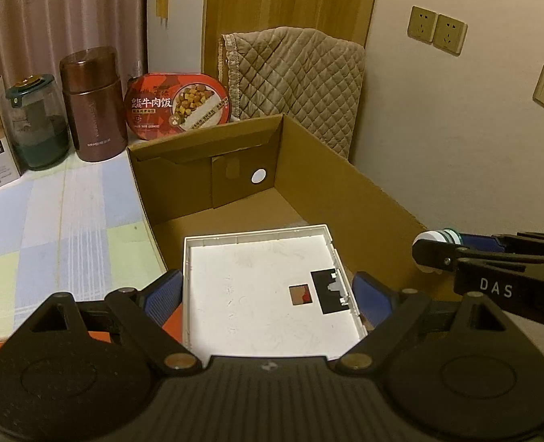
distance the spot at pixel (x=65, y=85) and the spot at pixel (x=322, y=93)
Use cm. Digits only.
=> 59.4
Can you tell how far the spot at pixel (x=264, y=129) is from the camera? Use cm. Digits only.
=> 38.2
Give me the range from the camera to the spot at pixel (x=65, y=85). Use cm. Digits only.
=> 37.8
